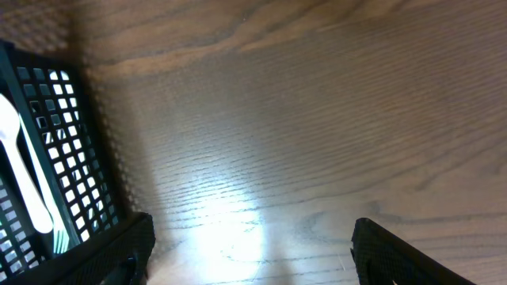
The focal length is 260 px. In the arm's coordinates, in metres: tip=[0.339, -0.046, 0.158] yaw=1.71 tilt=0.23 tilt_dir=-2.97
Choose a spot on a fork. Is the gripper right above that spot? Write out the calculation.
Fork: at (60, 236)
Going straight down, the gripper lands at: (253, 143)
Offset right in the image ≈ -0.211 m
Offset up in the image ≈ -0.106 m
Image right, in the arm's axes = (cos(yaw), sin(yaw)) = (cos(1.71), sin(1.71)) = (-0.139, 0.990)
Image up, in the arm's axes = (-sin(yaw), cos(yaw)) = (-0.990, -0.139)
Move = offset right × image right + offset up × image up = -0.211 × (-0.139, 0.990) + (-0.106) × (-0.990, -0.139) = (0.134, -0.194) m
Goal = tip + move = (0.339, -0.046) + (0.134, -0.194) = (0.473, -0.240) m
Length of the move = √(0.134² + (-0.194)²) = 0.236 m
Lined up (within 0.02 m)? 0.236 ≥ 0.02, so no
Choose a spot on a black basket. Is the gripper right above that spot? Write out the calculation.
Black basket: at (41, 85)
Going straight down, the gripper lands at: (253, 143)
Offset right in the image ≈ -0.164 m
Offset up in the image ≈ 0.055 m
Image right, in the arm's axes = (cos(yaw), sin(yaw)) = (cos(1.71), sin(1.71)) = (-0.139, 0.990)
Image up, in the arm's axes = (-sin(yaw), cos(yaw)) = (-0.990, -0.139)
Move = offset right × image right + offset up × image up = -0.164 × (-0.139, 0.990) + 0.055 × (-0.990, -0.139) = (-0.032, -0.170) m
Goal = tip + move = (0.339, -0.046) + (-0.032, -0.170) = (0.307, -0.216) m
Length of the move = √((-0.032)² + (-0.170)²) = 0.173 m
Lined up (within 0.02 m)? 0.173 ≥ 0.02, so no
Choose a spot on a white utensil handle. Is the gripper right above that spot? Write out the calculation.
White utensil handle: at (37, 212)
Going straight down, the gripper lands at: (253, 143)
Offset right in the image ≈ -0.230 m
Offset up in the image ≈ -0.077 m
Image right, in the arm's axes = (cos(yaw), sin(yaw)) = (cos(1.71), sin(1.71)) = (-0.139, 0.990)
Image up, in the arm's axes = (-sin(yaw), cos(yaw)) = (-0.990, -0.139)
Move = offset right × image right + offset up × image up = -0.230 × (-0.139, 0.990) + (-0.077) × (-0.990, -0.139) = (0.108, -0.217) m
Goal = tip + move = (0.339, -0.046) + (0.108, -0.217) = (0.447, -0.263) m
Length of the move = √(0.108² + (-0.217)²) = 0.242 m
Lined up (within 0.02 m)? 0.242 ≥ 0.02, so no
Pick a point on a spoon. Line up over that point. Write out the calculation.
Spoon: at (18, 169)
Going straight down, the gripper lands at: (253, 143)
Offset right in the image ≈ -0.240 m
Offset up in the image ≈ -0.029 m
Image right, in the arm's axes = (cos(yaw), sin(yaw)) = (cos(1.71), sin(1.71)) = (-0.139, 0.990)
Image up, in the arm's axes = (-sin(yaw), cos(yaw)) = (-0.990, -0.139)
Move = offset right × image right + offset up × image up = -0.240 × (-0.139, 0.990) + (-0.029) × (-0.990, -0.139) = (0.062, -0.234) m
Goal = tip + move = (0.339, -0.046) + (0.062, -0.234) = (0.401, -0.280) m
Length of the move = √(0.062² + (-0.234)²) = 0.242 m
Lined up before moving (within 0.02 m)? 0.242 ≥ 0.02, so no
